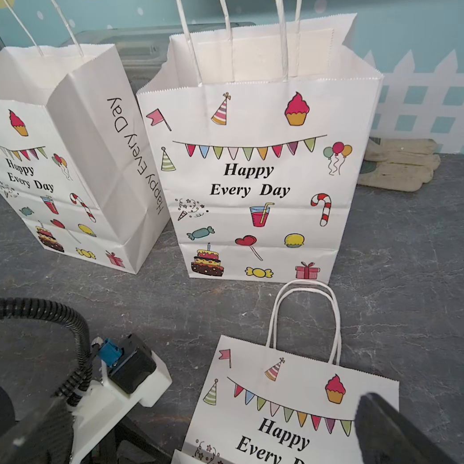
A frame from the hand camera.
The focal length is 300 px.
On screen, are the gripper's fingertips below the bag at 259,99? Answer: Yes.
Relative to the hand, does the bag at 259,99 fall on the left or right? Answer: Looks like right.
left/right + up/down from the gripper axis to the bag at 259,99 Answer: Move the gripper 4.0 centimetres to the right and 8.3 centimetres up.
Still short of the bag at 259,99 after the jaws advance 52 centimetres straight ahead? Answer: No
